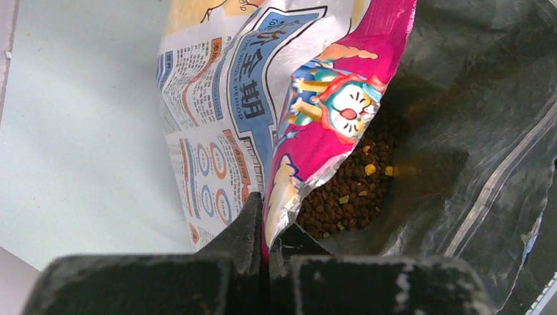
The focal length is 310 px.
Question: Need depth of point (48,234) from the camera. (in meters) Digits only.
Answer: 0.537

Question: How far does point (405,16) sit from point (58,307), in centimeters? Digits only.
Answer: 12.6

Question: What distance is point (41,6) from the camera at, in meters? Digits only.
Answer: 0.472

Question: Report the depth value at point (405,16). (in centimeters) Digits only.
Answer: 11.2

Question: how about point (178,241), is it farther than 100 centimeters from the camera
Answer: No

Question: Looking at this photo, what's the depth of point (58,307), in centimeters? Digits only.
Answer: 3.0

